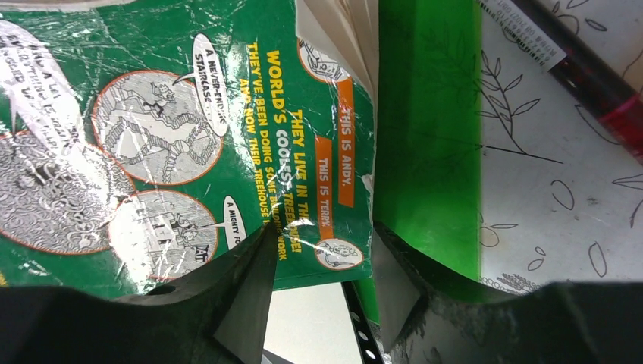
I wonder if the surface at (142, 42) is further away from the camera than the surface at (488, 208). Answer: No.
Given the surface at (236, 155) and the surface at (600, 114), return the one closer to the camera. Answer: The surface at (600, 114), I think.
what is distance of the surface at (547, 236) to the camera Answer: 11 cm or so.
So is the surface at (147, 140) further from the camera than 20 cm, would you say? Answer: No.
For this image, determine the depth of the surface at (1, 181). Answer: The surface at (1, 181) sits about 12 cm away.
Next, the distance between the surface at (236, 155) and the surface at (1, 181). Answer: Roughly 9 cm in a straight line.
